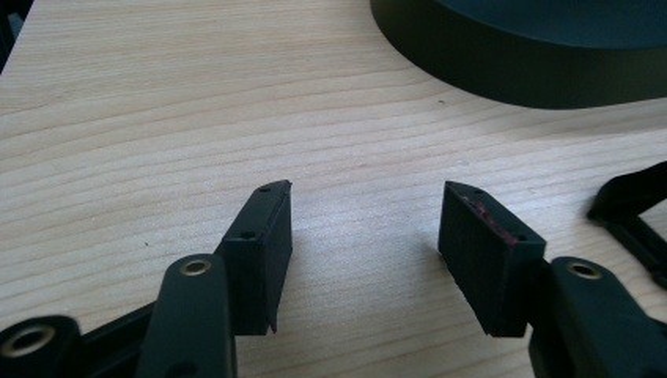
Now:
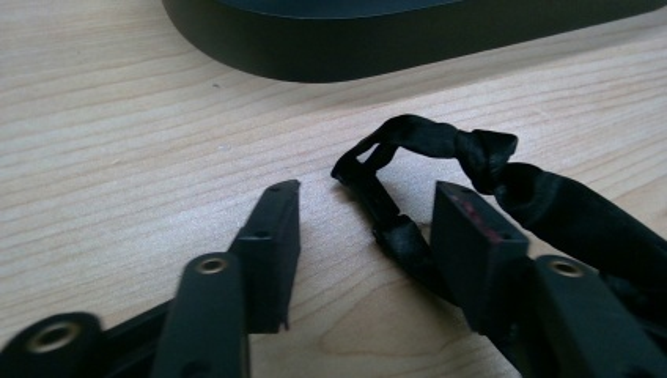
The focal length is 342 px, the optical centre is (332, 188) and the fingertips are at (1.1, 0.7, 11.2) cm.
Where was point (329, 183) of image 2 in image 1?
[576, 209]
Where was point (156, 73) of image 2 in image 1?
[382, 85]
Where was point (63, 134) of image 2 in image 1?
[308, 133]
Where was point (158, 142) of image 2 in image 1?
[397, 150]
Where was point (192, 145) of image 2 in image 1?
[431, 156]
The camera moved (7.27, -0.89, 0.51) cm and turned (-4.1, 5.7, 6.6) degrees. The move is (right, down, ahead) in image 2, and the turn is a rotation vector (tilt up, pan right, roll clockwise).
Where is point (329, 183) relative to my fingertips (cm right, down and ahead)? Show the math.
Match in image 1: (576, 209)
Lens distortion: small
Without the rotation = (576, 209) rotated by (4.1, -5.7, -6.6) degrees = (528, 159)
Shift in x = 528 - 329 = 199 px
Pixels from centre = 528 - 332 = 196 px
Depth = (focal length * move right - pixels from centre * move ahead) / shift = (342 * 7.27 - 196 * 0.51) / 199 = (2486.34 - 99.96) / 199 = 2386.38 / 199 = 12.0 cm
Right of the camera = (x - centre x) * depth / focal length = (329 - 332) * 12.0 / 342 = -0.1 cm
Down from the camera = (y - centre y) * depth / focal length = (183 - 188) * 12.0 / 342 = -0.2 cm
From the fingertips = (right, down, depth) - fingertips = (-0.1, -0.2, 12.0) - (1.1, 0.7, 11.2) = (-1.2, -0.9, 0.8) cm
Would the fingertips close on that exact spot? maybe
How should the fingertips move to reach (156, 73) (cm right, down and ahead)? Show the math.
Match in image 1: (382, 85)
Lens distortion: small
Without the rotation = (382, 85) rotated by (4.1, -5.7, -6.6) degrees = (335, 55)
Shift in x = 335 - 156 = 179 px
Pixels from centre = 335 - 332 = 3 px
Depth = (focal length * move right - pixels from centre * move ahead) / shift = (342 * 7.27 - 3 * 0.51) / 179 = (2486.34 - 1.53) / 179 = 2484.81 / 179 = 13.9 cm
Right of the camera = (x - centre x) * depth / focal length = (156 - 332) * 13.9 / 342 = -7.2 cm
Down from the camera = (y - centre y) * depth / focal length = (73 - 188) * 13.9 / 342 = -4.7 cm
From the fingertips = (right, down, depth) - fingertips = (-7.2, -4.7, 13.9) - (1.1, 0.7, 11.2) = (-8.3, -5.4, 2.7) cm
Would the fingertips close on that exact spot? no
